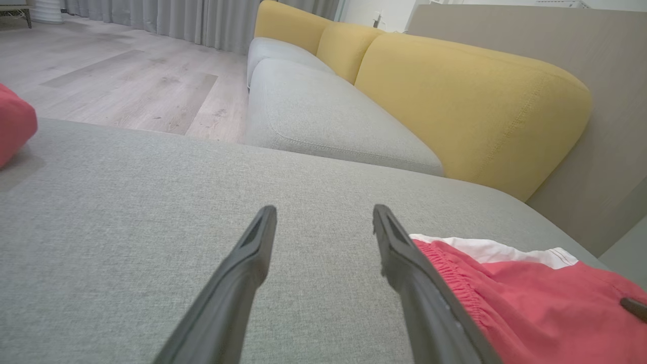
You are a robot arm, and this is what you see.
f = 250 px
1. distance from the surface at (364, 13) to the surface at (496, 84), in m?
2.18 m
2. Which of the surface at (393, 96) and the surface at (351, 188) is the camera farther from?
The surface at (393, 96)
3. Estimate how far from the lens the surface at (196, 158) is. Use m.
0.32 m
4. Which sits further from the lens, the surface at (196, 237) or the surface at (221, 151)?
The surface at (221, 151)
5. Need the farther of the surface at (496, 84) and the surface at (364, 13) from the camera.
The surface at (364, 13)
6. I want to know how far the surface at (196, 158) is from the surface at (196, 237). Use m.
0.15 m
